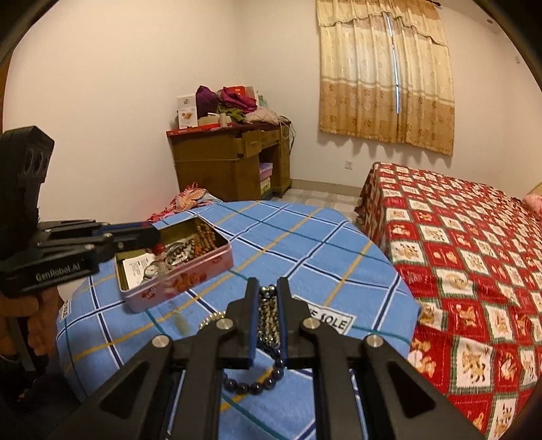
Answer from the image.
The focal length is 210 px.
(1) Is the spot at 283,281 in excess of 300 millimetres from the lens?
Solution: No.
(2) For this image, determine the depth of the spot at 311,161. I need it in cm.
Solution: About 222.2 centimetres.
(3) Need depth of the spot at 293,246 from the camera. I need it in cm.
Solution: About 39.3 centimetres.
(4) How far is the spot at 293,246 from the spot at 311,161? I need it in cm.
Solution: About 205.7 centimetres.
